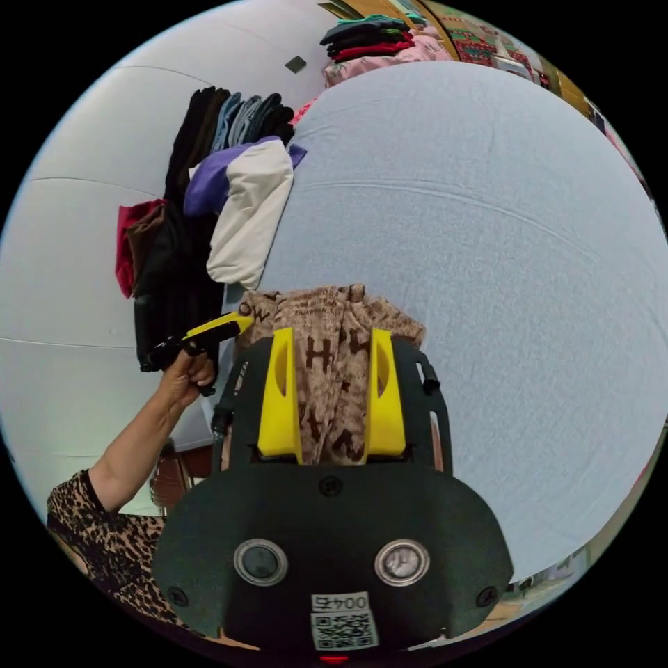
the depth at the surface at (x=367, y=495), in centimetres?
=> That's 4.2 cm.
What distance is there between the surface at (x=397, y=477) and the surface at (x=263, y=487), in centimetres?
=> It comes to 3.8 cm.
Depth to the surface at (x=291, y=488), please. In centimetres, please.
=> The camera is 4.4 cm from the surface at (x=291, y=488).
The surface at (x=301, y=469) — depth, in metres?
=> The surface at (x=301, y=469) sits about 0.048 m away.
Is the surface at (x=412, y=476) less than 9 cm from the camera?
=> Yes
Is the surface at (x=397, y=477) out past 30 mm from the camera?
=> Yes
